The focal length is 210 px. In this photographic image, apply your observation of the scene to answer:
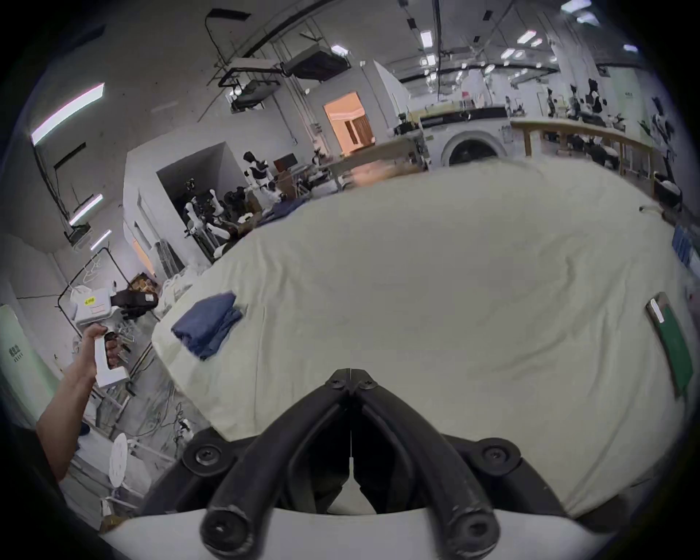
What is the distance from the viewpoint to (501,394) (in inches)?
5.68

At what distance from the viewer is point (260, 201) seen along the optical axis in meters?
4.48

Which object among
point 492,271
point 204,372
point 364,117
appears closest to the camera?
point 492,271

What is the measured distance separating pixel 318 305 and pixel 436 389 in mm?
238

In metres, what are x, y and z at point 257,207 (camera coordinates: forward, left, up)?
(4.506, 2.236, 1.749)

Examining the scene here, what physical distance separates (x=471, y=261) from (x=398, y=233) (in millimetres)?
192

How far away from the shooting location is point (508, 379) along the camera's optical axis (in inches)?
5.96

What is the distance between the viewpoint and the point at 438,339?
22.6cm

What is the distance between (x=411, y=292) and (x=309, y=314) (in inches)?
6.82

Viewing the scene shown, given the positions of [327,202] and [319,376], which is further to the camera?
[327,202]

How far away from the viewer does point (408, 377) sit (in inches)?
8.03

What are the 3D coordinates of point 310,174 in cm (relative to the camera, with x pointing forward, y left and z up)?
(367.6, 76.7, 206.3)

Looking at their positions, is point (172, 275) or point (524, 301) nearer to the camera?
point (524, 301)

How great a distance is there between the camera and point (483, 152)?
962 mm

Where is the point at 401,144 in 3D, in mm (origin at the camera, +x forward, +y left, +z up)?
(1187, -353, 925)

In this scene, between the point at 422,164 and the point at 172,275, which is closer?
the point at 422,164

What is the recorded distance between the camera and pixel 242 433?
20.6cm

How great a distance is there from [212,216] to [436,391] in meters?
3.44

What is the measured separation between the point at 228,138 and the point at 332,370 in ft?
18.70

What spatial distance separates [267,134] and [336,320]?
6.27 m

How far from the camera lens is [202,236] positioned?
3469 mm

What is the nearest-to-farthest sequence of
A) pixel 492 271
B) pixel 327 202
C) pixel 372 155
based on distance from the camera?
pixel 492 271, pixel 327 202, pixel 372 155

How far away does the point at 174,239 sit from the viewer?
2.94m
